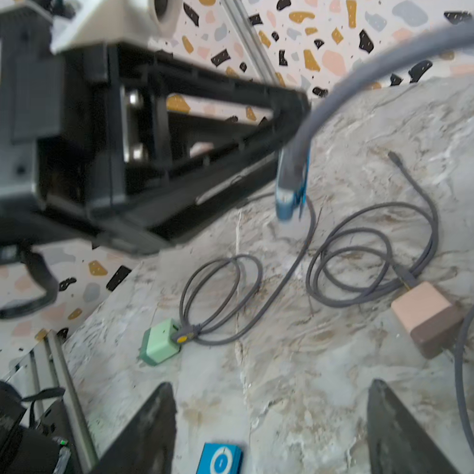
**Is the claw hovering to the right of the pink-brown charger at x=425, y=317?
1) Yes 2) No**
2

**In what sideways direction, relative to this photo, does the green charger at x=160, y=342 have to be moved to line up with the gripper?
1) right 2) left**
1

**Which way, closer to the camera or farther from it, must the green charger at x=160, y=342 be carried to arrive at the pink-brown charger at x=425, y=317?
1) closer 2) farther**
1

